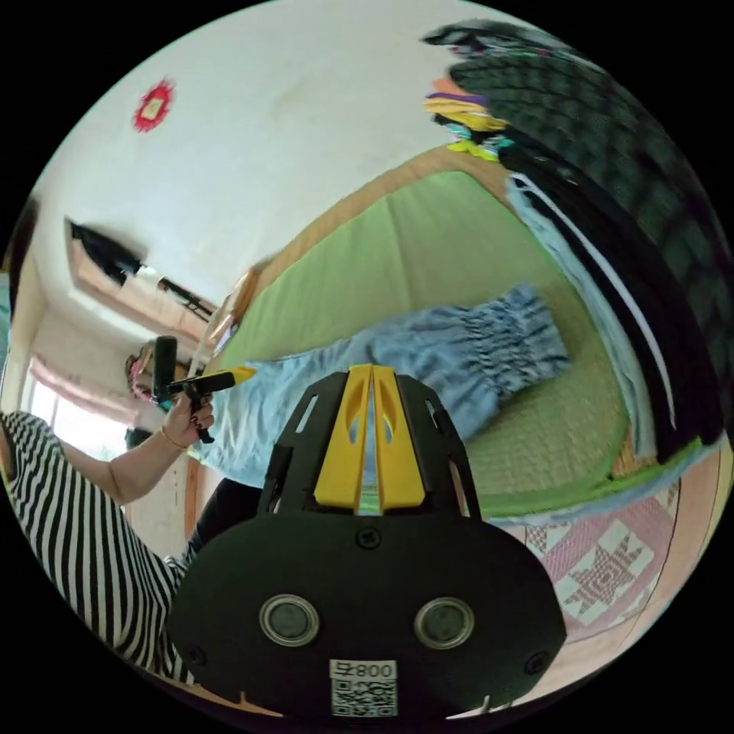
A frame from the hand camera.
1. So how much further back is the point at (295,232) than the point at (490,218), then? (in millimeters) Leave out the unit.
662
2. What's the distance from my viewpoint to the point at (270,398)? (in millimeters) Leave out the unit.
526
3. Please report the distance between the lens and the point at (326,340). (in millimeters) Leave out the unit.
483
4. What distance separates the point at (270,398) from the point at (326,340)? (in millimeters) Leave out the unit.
220
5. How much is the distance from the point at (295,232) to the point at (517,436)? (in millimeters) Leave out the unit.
1305
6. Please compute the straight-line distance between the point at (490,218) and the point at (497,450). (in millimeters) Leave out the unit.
447
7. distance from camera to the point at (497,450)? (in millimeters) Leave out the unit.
216
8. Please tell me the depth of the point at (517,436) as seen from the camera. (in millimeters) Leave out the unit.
209
